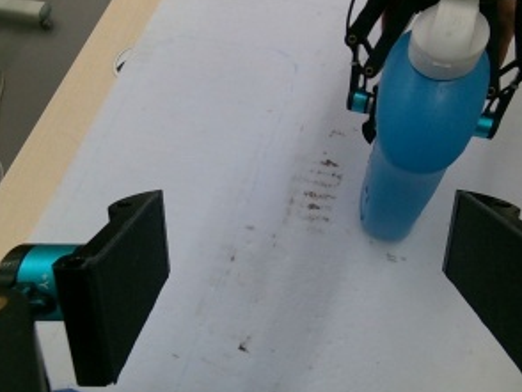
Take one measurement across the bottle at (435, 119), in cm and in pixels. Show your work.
Real size ≈ 4.8 cm
Edges: (377, 108), (474, 127)
Size in pixels = √((474 - 377)² + (127 - 108)²) = 99 px
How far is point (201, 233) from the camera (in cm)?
36.0
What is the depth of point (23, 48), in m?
1.459
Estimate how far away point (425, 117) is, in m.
0.185
